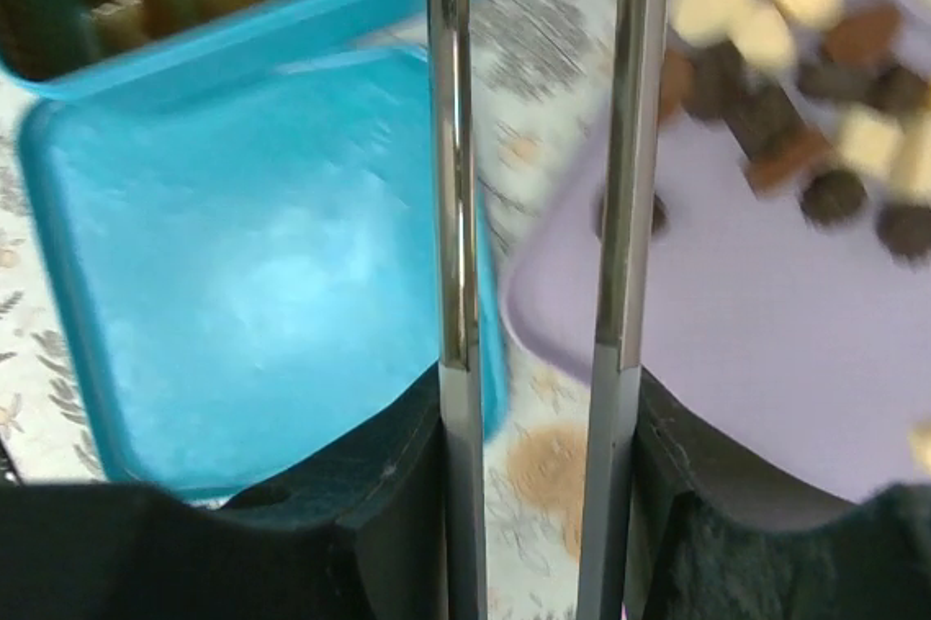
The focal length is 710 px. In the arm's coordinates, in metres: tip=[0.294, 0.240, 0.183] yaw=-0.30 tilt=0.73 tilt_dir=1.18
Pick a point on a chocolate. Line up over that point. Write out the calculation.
Chocolate: pixel (833, 197)
Spot straight below the gripper: (513, 265)
Error right in the image ≈ 0.142 m
Error up in the image ≈ 0.029 m
Image right, in the arm's axes = (cos(yaw), sin(yaw)) = (cos(-0.30), sin(-0.30)) = (0.955, -0.296)
Image up, in the arm's axes = (-sin(yaw), cos(yaw)) = (0.296, 0.955)
Move = error right × image right + error up × image up = 0.142 × (0.955, -0.296) + 0.029 × (0.296, 0.955) = (0.144, -0.014) m
New position = tip + move = (0.294, 0.240) + (0.144, -0.014) = (0.438, 0.226) m
Distance to move = √(0.144² + (-0.014)²) = 0.145 m
Lined up before moving (within 0.02 m)? 0.145 ≥ 0.02, so no
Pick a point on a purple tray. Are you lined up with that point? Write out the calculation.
Purple tray: pixel (818, 345)
Spot straight below the gripper: (513, 265)
Error right in the image ≈ 0.147 m
Error up in the image ≈ -0.042 m
Image right, in the arm's axes = (cos(yaw), sin(yaw)) = (cos(-0.30), sin(-0.30)) = (0.955, -0.296)
Image up, in the arm's axes = (-sin(yaw), cos(yaw)) = (0.296, 0.955)
Move = error right × image right + error up × image up = 0.147 × (0.955, -0.296) + (-0.042) × (0.296, 0.955) = (0.128, -0.084) m
New position = tip + move = (0.294, 0.240) + (0.128, -0.084) = (0.422, 0.156) m
Distance to move = √(0.128² + (-0.084)²) = 0.153 m
Lined up (within 0.02 m)? 0.153 ≥ 0.02, so no
